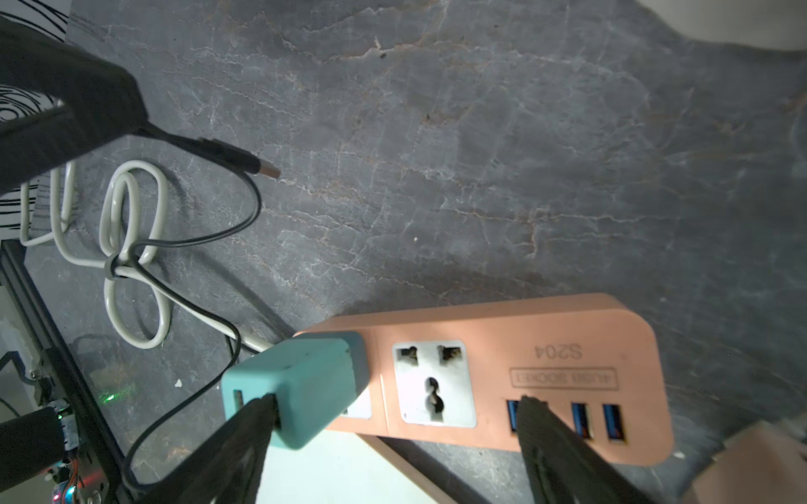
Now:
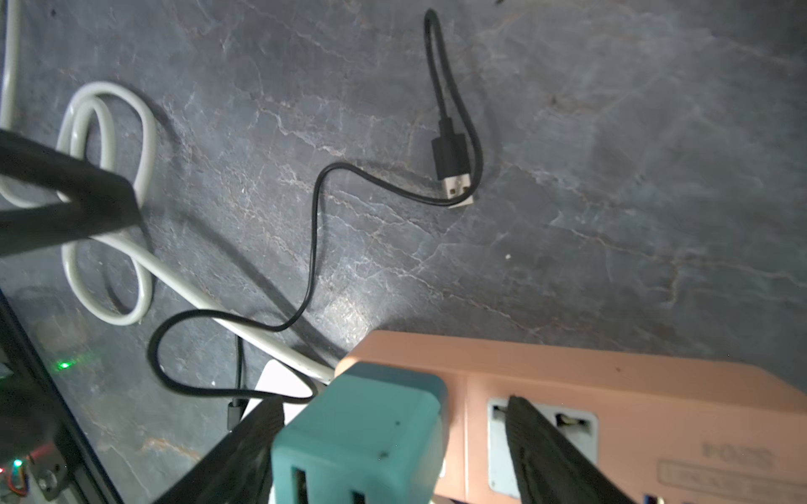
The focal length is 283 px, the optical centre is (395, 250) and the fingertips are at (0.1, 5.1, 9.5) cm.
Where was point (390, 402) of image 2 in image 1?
[308, 345]
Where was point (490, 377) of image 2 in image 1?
[390, 327]
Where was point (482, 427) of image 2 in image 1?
[391, 369]
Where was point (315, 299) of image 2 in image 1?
[286, 300]
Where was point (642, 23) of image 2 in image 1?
[475, 53]
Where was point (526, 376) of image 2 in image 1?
[414, 321]
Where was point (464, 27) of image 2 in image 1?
[363, 77]
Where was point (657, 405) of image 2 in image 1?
[500, 324]
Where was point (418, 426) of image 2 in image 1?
[325, 357]
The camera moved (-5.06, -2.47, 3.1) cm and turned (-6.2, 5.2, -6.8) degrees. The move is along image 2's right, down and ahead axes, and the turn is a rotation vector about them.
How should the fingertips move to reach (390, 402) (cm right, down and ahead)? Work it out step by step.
Match in image 1: (308, 345)
Lens distortion: small
Without the rotation = (308, 345) rotated by (6.2, -5.2, 6.8) degrees = (273, 302)
Shift in x = 273 - 390 = -117 px
Pixels from centre = 273 - 395 = -122 px
Depth = (focal length * move right - pixels from centre * move ahead) / shift = (283 * (-5.06) - (-122) * 3.1) / (-117) = (-1431.98 - (-378.2)) / (-117) = -1053.78 / (-117) = 9.0 cm
Right of the camera ~ -0.2 cm
Down from the camera ~ 4.5 cm
From the fingertips = (right, down, depth) - fingertips = (-0.2, 4.5, 9.0) - (0.1, 5.1, 9.5) = (-0.3, -0.6, -0.5) cm
Between the fingers? yes
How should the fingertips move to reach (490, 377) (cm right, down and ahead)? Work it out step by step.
Match in image 1: (390, 327)
Lens distortion: small
Without the rotation = (390, 327) rotated by (6.2, -5.2, 6.8) degrees = (357, 293)
Shift in x = 357 - 490 = -133 px
Pixels from centre = 357 - 395 = -38 px
Depth = (focal length * move right - pixels from centre * move ahead) / shift = (283 * (-5.06) - (-38) * 3.1) / (-133) = (-1431.98 - (-117.8)) / (-133) = -1314.18 / (-133) = 9.9 cm
Right of the camera ~ 3.3 cm
Down from the camera ~ 4.1 cm
From the fingertips = (right, down, depth) - fingertips = (3.3, 4.1, 9.9) - (0.1, 5.1, 9.5) = (3.2, -1.0, 0.4) cm
Between the fingers? maybe
